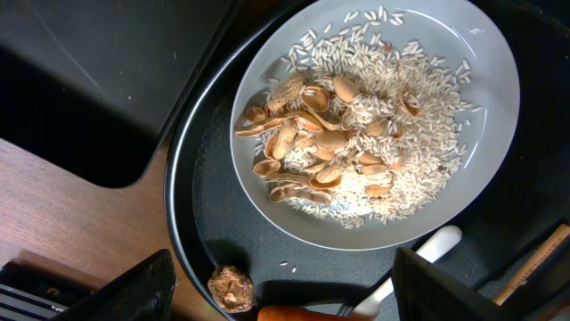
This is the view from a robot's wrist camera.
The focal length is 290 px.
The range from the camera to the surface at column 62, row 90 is 20 centimetres.
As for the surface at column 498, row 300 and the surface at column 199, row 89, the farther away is the surface at column 498, row 300.
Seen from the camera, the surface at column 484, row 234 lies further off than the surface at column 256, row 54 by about 9 centimetres.
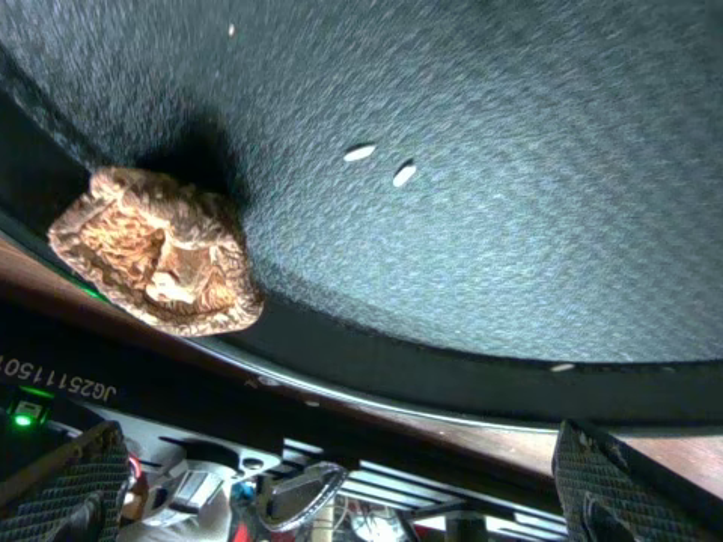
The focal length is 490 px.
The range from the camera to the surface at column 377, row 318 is 16 centimetres.
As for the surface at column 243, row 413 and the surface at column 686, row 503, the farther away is the surface at column 243, row 413.
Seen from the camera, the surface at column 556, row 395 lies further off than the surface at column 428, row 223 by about 6 centimetres.
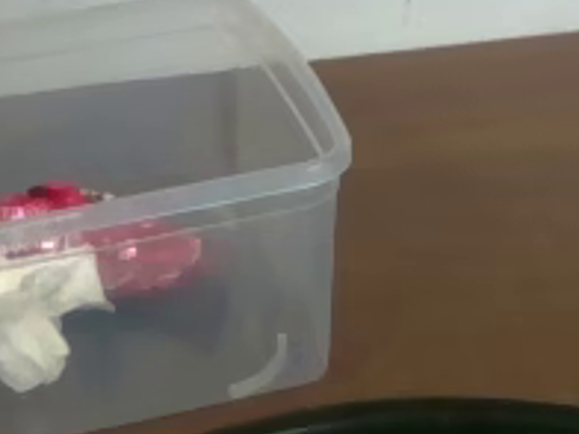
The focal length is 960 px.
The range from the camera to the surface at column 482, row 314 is 40 centimetres.
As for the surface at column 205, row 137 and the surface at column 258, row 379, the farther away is the surface at column 205, row 137.
